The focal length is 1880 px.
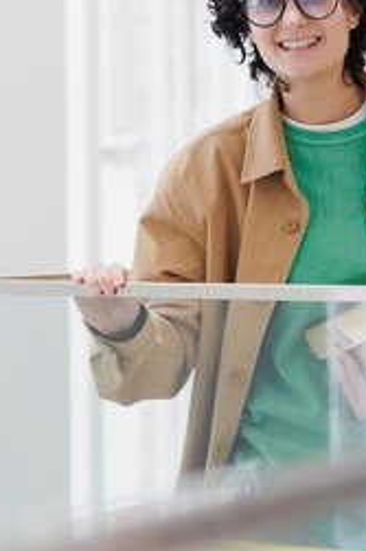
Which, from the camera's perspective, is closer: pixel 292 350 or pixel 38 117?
pixel 292 350

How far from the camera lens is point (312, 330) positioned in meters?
2.41

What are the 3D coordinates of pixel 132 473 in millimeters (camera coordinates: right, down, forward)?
(-68, 267, 2584)

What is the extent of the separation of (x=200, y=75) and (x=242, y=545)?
3999 millimetres

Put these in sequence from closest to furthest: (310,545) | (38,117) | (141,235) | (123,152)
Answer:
(310,545) → (141,235) → (38,117) → (123,152)

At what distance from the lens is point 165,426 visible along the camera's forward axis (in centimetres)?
252

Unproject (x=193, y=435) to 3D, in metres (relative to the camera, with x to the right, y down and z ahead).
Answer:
(0.01, 0.21, 2.49)

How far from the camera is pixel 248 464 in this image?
2.42 m

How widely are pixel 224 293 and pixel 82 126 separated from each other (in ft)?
10.2

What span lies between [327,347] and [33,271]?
8.07 feet

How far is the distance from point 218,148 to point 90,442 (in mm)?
468

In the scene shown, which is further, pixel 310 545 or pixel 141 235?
pixel 141 235

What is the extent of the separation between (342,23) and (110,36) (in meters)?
3.13

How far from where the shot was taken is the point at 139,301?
2.56 m

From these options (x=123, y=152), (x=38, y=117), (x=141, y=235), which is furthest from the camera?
(x=123, y=152)

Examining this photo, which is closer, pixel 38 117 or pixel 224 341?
pixel 224 341

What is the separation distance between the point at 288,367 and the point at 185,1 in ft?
11.9

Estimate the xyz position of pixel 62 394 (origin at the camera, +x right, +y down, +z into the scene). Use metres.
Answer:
(-0.18, 0.17, 2.76)

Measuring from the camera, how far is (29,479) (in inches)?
110

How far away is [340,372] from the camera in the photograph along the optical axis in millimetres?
2391

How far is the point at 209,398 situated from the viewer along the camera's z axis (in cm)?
248

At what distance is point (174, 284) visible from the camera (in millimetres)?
2519

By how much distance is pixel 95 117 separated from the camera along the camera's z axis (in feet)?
18.2
